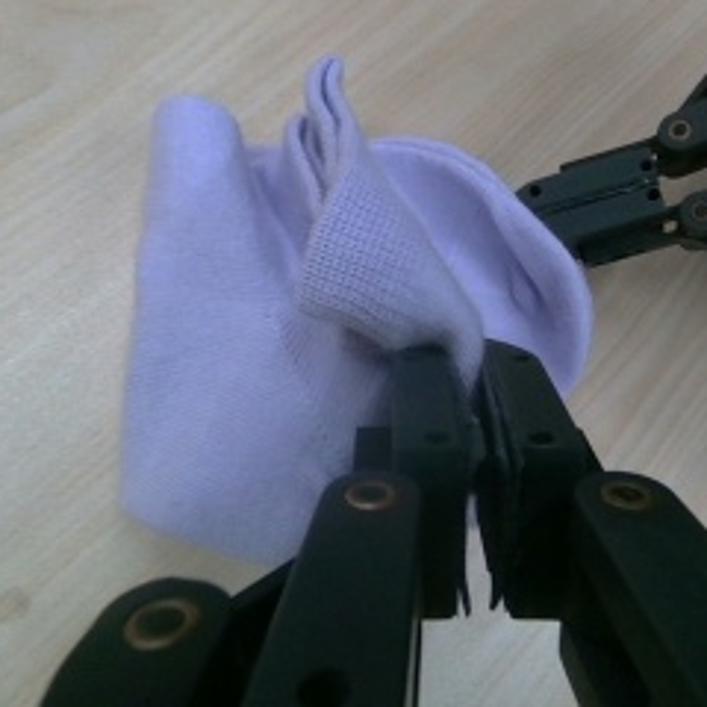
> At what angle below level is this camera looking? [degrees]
68 degrees
